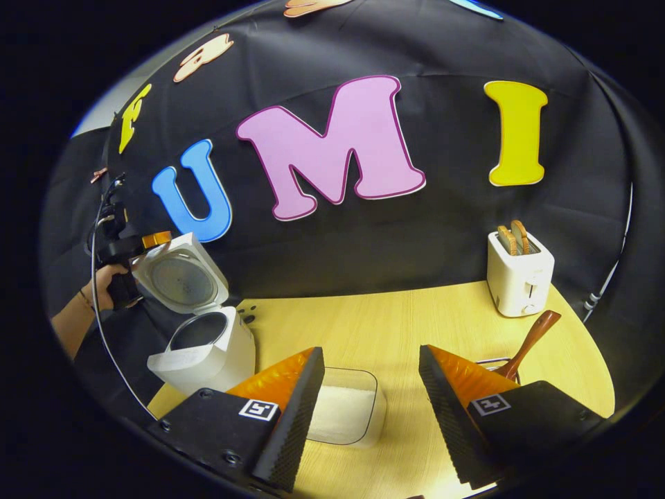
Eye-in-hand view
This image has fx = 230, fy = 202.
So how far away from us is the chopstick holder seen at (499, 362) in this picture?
11.4 in
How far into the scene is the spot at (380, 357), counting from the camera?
17.0 in
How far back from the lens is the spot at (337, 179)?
17.8 in
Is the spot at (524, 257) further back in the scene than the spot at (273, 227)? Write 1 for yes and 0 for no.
0
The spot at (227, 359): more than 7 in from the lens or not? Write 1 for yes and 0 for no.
1
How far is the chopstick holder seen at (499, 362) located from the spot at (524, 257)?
10.1 in
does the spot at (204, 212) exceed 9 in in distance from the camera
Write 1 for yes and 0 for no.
1
